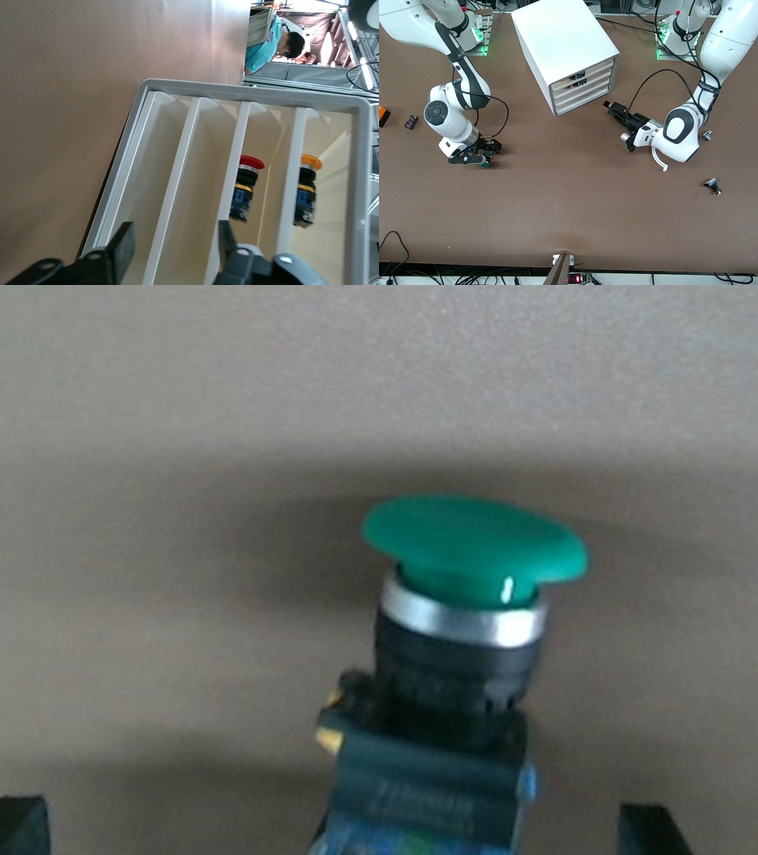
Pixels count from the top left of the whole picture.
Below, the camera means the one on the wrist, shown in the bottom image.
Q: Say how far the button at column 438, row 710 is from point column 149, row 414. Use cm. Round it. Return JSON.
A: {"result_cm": 8}
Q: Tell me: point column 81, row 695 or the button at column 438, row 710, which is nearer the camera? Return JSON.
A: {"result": "button at column 438, row 710"}
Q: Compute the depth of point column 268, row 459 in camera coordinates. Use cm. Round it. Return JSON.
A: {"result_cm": 19}
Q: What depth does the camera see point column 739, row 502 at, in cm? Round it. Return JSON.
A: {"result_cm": 18}
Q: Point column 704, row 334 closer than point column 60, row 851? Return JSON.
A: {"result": true}
